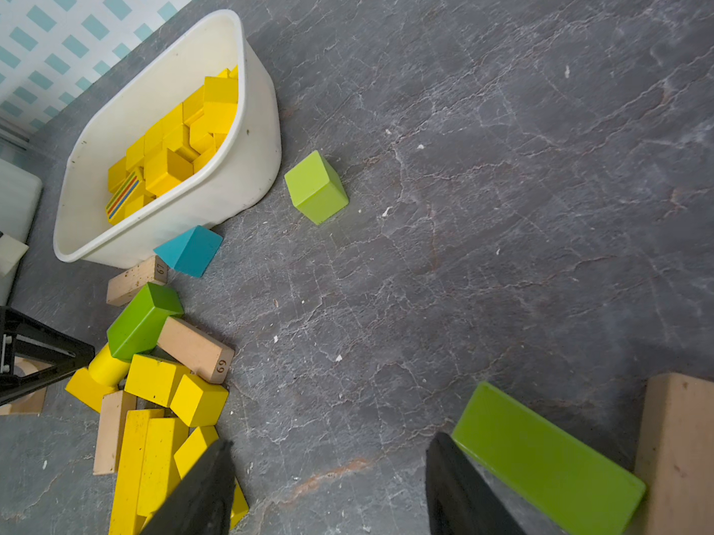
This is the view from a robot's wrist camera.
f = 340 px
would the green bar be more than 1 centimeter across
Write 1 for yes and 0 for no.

1

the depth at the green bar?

12.8 centimeters

